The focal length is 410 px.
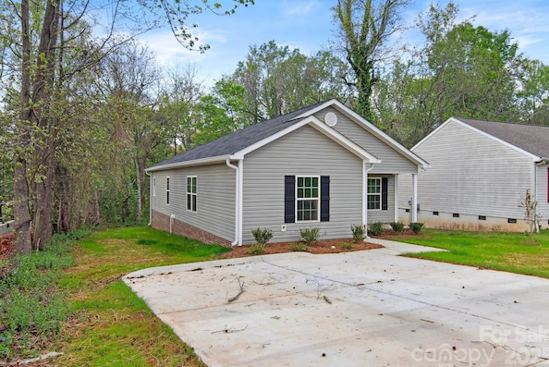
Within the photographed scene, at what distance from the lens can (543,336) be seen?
445 centimetres

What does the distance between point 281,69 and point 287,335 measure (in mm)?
26712

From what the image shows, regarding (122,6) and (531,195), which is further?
(531,195)

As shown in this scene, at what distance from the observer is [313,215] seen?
12.1 meters

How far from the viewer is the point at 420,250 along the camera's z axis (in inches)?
428

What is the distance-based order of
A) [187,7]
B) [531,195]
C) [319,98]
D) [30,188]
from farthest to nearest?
[319,98]
[531,195]
[30,188]
[187,7]

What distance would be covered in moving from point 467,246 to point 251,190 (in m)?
6.85

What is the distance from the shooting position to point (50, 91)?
901 centimetres

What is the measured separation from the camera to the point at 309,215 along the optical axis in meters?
12.0

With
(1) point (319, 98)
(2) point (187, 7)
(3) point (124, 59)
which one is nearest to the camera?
(2) point (187, 7)

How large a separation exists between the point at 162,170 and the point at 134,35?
35.2 feet

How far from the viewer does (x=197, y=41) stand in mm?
7198

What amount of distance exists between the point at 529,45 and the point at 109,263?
116ft

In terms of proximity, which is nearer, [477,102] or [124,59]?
[124,59]

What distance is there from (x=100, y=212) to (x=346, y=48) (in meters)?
17.9

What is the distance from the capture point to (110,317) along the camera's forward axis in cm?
532

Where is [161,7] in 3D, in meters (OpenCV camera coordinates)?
(-2.01, -3.12, 7.24)

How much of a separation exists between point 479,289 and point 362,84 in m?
21.0

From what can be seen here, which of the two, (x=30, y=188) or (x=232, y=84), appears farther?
(x=232, y=84)

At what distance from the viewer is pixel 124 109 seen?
8.40m

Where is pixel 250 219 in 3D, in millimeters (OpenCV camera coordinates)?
(-667, 982, 11097)

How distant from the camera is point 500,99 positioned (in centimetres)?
3194

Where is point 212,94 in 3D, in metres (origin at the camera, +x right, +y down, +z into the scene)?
(-4.49, -6.39, 29.34)
